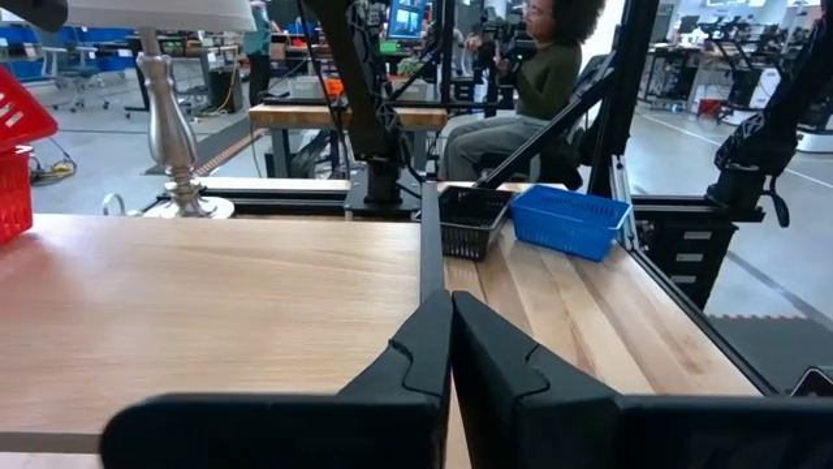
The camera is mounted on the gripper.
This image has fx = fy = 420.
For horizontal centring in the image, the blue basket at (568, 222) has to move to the left.
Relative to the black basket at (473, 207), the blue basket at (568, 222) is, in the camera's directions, 0.12 m to the right, 0.03 m down and 0.10 m back.
